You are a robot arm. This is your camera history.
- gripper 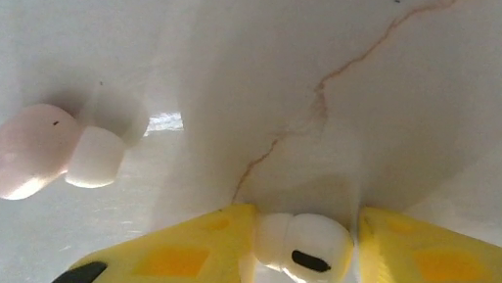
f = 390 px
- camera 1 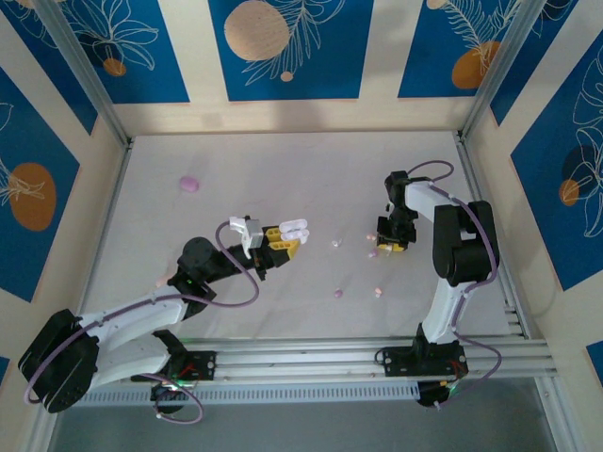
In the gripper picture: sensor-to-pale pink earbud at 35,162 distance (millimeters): 71
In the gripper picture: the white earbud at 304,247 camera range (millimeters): 81
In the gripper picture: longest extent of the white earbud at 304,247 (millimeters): 21
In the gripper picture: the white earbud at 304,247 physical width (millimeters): 15
